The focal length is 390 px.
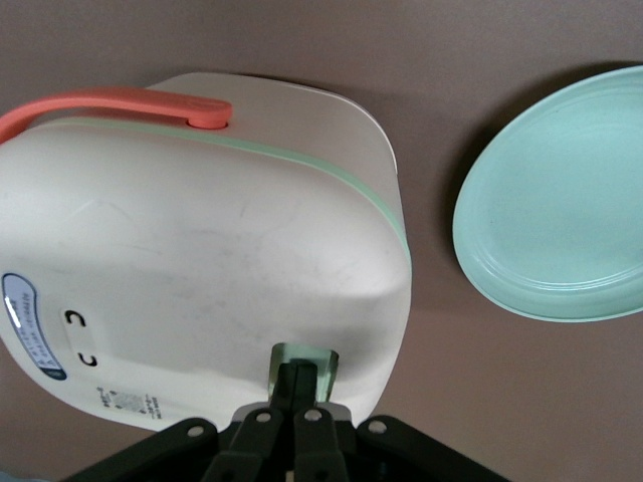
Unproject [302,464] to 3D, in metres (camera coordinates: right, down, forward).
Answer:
(-0.005, 0.047, 0.080)

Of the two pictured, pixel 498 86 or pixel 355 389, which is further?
pixel 498 86

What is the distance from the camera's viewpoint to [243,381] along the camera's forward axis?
161 millimetres

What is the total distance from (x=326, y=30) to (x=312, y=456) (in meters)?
0.25

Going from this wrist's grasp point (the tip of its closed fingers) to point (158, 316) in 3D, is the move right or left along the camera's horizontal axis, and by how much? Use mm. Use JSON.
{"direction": "left", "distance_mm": 54}

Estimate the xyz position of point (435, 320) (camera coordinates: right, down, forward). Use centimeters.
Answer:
(10.6, 7.7, 37.5)

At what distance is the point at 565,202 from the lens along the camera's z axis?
28.7cm

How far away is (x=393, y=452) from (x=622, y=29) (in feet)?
0.91

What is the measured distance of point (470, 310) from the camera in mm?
363

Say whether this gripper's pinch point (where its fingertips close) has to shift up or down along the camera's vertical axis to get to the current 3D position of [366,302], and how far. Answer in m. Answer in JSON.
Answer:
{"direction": "up", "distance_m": 0.032}

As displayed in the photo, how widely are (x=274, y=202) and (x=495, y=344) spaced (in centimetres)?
33.4

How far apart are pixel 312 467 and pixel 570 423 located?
475mm

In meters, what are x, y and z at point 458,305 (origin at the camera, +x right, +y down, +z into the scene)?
(0.124, 0.060, 0.361)

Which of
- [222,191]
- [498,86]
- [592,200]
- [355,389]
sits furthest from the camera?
[592,200]

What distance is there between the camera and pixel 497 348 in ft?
1.26

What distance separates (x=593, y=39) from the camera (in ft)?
0.77

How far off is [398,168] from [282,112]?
0.437 ft

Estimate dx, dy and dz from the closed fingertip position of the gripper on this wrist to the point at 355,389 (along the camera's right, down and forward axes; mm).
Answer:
(22, 8, 7)

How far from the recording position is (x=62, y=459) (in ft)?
2.14

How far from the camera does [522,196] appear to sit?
28.8 cm

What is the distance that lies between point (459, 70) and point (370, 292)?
191mm

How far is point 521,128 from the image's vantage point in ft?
0.83

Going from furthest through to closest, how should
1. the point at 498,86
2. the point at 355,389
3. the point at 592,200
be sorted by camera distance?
the point at 592,200 → the point at 498,86 → the point at 355,389

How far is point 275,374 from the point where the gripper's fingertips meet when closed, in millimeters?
10

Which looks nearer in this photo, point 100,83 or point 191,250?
point 191,250

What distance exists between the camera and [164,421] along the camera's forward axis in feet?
0.62
